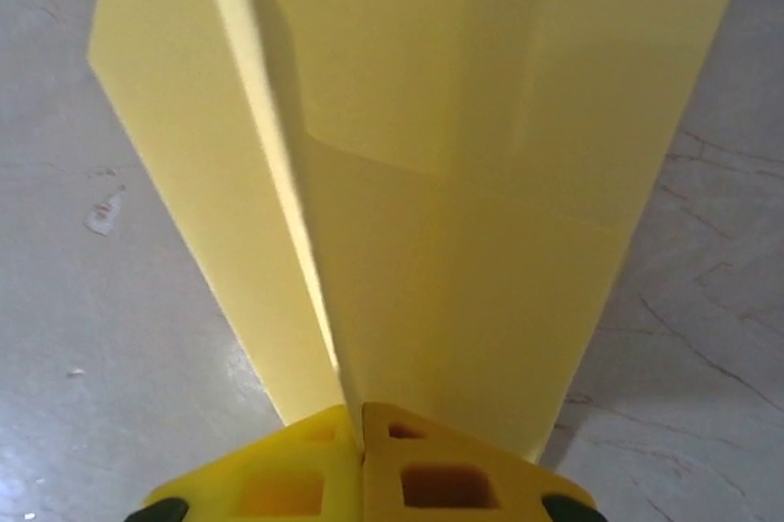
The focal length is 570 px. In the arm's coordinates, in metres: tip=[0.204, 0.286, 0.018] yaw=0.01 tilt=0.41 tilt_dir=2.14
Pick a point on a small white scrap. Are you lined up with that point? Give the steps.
Small white scrap: at (101, 220)
Spot straight below the gripper: (373, 415)
Gap right in the picture ≈ -0.053 m
Gap up in the picture ≈ 0.035 m
Picture right, in the arm's axes = (cos(yaw), sin(yaw)) = (cos(0.01), sin(0.01)) = (1.000, 0.010)
Picture up, in the arm's axes = (-sin(yaw), cos(yaw)) = (-0.010, 1.000)
Move = gap right * picture right + gap up * picture up = -0.053 * (1.000, 0.010) + 0.035 * (-0.010, 1.000) = (-0.053, 0.034) m
New position = tip + move = (0.204, 0.286) + (-0.053, 0.034) = (0.151, 0.320) m
Length of the move = sqrt((-0.053)^2 + 0.034^2) = 0.063 m
Lined up (within 0.02 m)? 0.063 >= 0.02, so no
